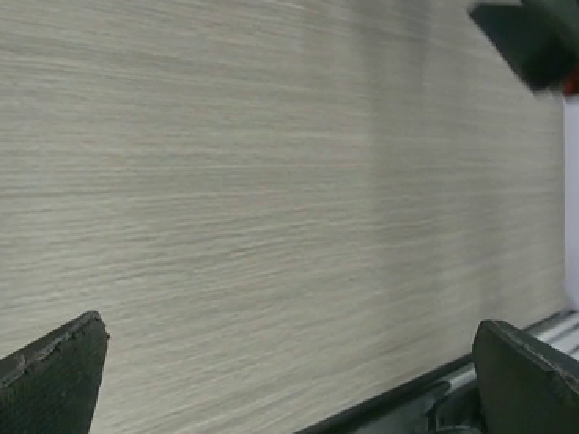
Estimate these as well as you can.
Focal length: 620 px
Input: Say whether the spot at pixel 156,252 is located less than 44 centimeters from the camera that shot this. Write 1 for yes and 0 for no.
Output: 1
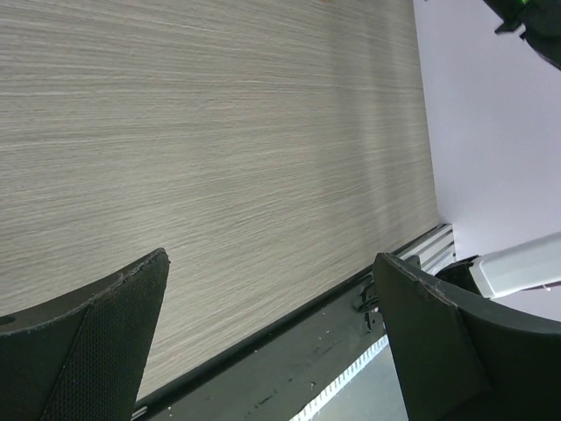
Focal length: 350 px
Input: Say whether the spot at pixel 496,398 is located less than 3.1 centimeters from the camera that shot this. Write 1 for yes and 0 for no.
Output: 0
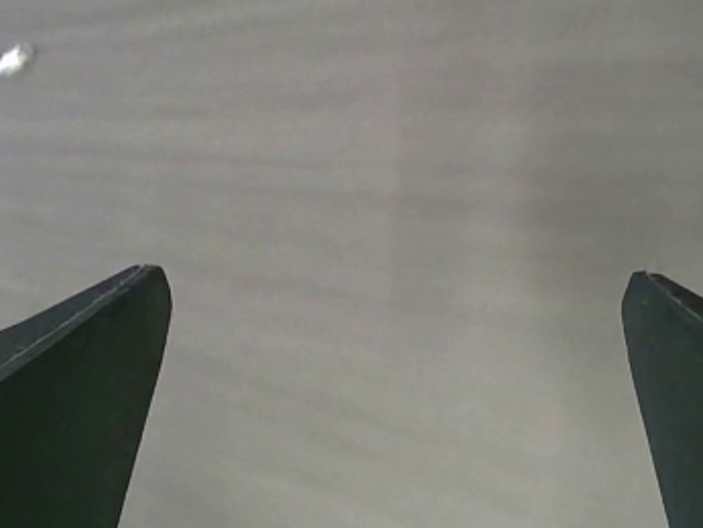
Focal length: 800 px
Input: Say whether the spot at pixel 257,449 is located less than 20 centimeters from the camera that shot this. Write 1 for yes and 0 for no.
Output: 0
